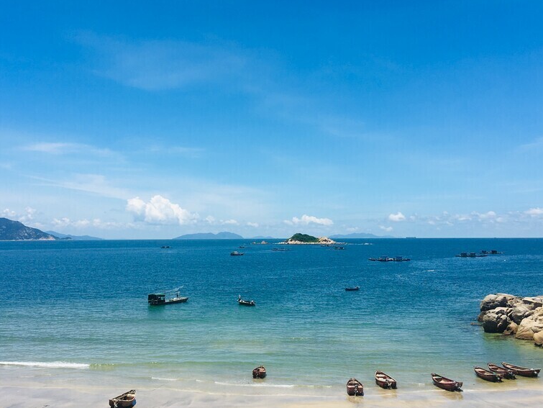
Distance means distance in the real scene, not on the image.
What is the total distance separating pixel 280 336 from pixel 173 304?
2815cm

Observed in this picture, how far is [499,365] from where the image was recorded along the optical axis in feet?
135

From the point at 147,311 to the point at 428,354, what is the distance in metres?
43.2

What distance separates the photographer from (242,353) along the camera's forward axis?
4439cm

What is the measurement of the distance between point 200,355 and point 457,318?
1602 inches

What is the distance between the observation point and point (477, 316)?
65464mm

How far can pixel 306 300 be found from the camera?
79368 millimetres

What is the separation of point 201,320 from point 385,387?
110 feet

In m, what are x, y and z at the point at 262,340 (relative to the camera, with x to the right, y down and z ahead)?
(-1.12, 16.25, 49.73)

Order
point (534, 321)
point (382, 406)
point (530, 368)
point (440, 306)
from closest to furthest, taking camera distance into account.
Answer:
point (382, 406) → point (530, 368) → point (534, 321) → point (440, 306)

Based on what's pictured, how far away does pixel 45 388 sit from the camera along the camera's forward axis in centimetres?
3388

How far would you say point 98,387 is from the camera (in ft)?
113

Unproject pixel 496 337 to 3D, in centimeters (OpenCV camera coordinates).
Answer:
(2746, 1631, 5275)

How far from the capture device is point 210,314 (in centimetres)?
6651

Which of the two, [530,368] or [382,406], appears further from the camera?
[530,368]

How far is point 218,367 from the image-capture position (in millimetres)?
39927

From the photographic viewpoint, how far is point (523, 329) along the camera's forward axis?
5199cm

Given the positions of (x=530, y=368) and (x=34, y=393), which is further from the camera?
(x=530, y=368)

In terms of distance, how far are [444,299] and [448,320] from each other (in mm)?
20122

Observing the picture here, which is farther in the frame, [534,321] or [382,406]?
[534,321]

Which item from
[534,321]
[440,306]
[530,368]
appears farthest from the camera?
[440,306]

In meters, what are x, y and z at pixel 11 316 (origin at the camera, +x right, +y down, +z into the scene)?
(-39.07, 16.92, 60.90)

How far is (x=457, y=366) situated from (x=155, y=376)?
93.3ft
